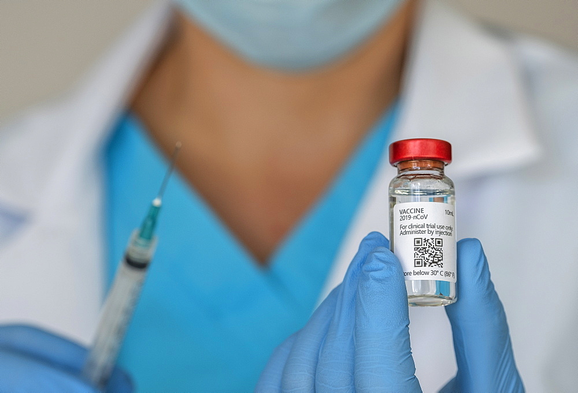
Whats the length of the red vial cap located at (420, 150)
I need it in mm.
20 mm.

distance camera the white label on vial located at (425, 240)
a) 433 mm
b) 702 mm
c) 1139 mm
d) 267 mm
d

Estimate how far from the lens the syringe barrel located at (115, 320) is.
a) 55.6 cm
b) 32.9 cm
b

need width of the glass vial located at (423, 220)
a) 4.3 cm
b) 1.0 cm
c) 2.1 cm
c

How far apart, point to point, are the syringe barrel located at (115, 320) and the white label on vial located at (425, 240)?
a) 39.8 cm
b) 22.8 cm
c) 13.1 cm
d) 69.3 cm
c

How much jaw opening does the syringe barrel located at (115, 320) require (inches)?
0.4 in.

